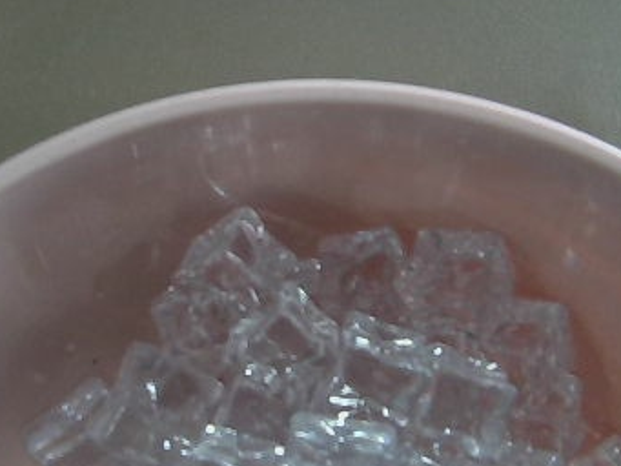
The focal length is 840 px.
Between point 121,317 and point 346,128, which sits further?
point 121,317

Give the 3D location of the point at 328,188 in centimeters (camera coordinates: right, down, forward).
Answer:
(0.4, -0.9, 16.9)

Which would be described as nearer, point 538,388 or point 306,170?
point 306,170

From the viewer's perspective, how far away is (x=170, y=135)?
134 mm

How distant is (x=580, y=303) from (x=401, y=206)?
4.3cm

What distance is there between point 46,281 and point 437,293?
0.084 m

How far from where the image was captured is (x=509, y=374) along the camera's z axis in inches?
7.39

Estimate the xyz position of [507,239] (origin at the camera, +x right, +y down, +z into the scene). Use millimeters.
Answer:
(40, 1, 176)

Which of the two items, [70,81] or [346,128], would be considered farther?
[70,81]

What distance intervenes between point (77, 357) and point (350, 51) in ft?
0.351

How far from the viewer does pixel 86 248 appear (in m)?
0.163

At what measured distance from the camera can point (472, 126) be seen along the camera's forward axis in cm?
13.3

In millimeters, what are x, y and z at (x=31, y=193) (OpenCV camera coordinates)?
(-45, -6, 132)

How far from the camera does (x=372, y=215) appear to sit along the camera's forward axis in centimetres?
18.0

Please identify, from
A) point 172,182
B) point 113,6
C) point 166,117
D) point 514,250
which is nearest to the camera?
point 166,117

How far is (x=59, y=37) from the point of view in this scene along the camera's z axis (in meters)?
0.225

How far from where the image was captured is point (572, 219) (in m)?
0.155

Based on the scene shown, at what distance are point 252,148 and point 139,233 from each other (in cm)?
3.5

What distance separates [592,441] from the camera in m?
0.192

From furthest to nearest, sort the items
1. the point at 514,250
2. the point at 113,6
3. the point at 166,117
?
the point at 113,6, the point at 514,250, the point at 166,117

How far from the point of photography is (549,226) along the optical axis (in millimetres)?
162

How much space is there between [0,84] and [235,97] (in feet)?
0.402
